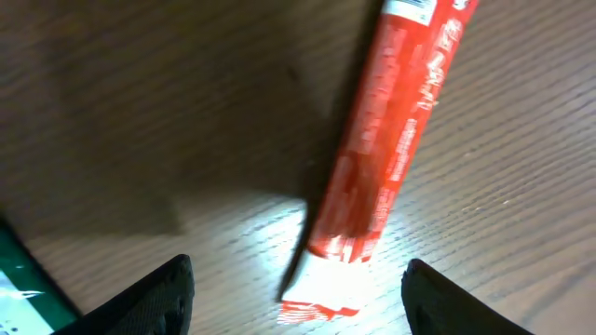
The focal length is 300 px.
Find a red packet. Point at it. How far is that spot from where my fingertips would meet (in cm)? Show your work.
Where the fingertips would meet: pixel (297, 275), depth ≈ 9.5 cm
Red packet: pixel (421, 23), depth ≈ 9.1 cm
Ahead = object depth - fingertip depth = 9.1 - 9.5 = -0.4 cm
Right of the fingertips ≈ 3.8 cm
Down from the fingertips ≈ -7.8 cm
Distance = √(ahead² + right² + down²) = √((-0.4)² + 3.8² + (-7.8)²) = 8.7 cm
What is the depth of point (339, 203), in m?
0.107
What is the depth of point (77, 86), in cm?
9.0
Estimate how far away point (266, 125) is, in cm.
10.3
